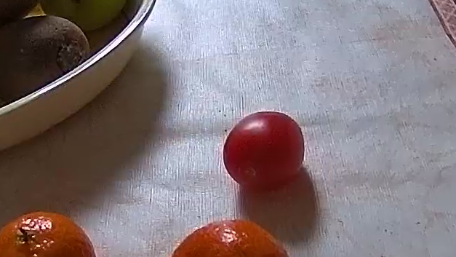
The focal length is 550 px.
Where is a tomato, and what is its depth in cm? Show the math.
Location: (265, 145)
Edges: (223, 151), (303, 151)
Apparent size = 303 − 223 = 80 px
Real size ≈ 3.1 cm
Depth = focal length × real size ÷ apparent size = 550 × 3.1 ÷ 80 = 21.3 cm
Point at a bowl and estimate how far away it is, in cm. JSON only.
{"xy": [6, 125], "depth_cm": 21.8}
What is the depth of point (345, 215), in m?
0.201
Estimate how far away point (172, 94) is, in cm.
26.6
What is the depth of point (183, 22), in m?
0.321
